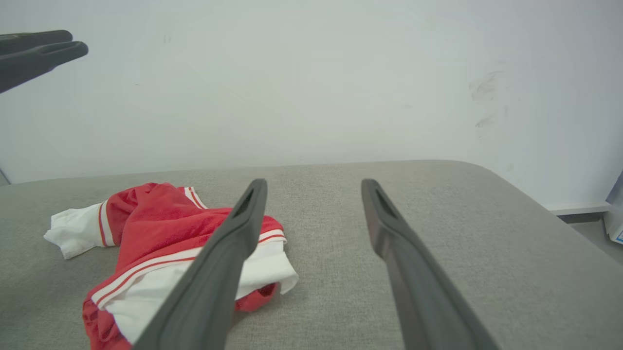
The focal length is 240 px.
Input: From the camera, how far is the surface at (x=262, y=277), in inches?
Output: 7.1 in or so.
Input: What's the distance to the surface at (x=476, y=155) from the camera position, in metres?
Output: That's 0.631 m.
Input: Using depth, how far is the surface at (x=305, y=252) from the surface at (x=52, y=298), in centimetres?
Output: Roughly 25.6 cm in a straight line.
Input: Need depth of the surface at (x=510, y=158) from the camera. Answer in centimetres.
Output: 63.4 cm, roughly.
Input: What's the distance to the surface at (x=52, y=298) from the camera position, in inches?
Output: Roughly 8.6 in.
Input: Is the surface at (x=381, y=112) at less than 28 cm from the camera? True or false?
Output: false
